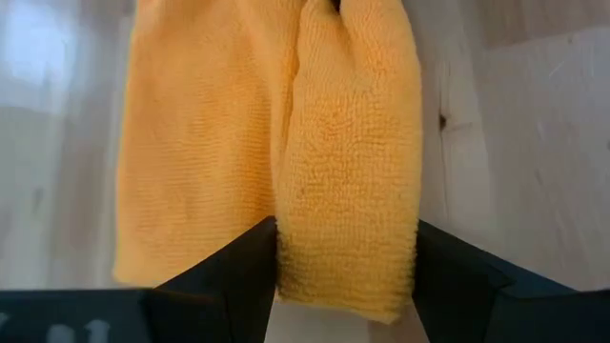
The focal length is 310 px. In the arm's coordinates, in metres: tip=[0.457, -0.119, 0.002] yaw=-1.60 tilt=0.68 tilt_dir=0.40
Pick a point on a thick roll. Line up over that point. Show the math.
Thick roll: at (352, 181)
Where the gripper would land: (336, 228)
Error right in the picture ≈ 0.010 m
Error up in the picture ≈ 0.012 m
Picture right, in the arm's axes = (cos(yaw), sin(yaw)) = (cos(-1.60), sin(-1.60)) = (-0.029, -1.000)
Picture up, in the arm's axes = (-sin(yaw), cos(yaw)) = (1.000, -0.029)
Move = error right × picture right + error up × picture up = 0.010 × (-0.029, -1.000) + 0.012 × (1.000, -0.029) = (0.012, -0.010) m
Target = tip + move = (0.457, -0.119) + (0.012, -0.010) = (0.469, -0.129) m
Distance to move = √(0.012² + (-0.010)²) = 0.016 m
Lined up to begin with (within 0.02 m)? 0.016 < 0.02, so yes
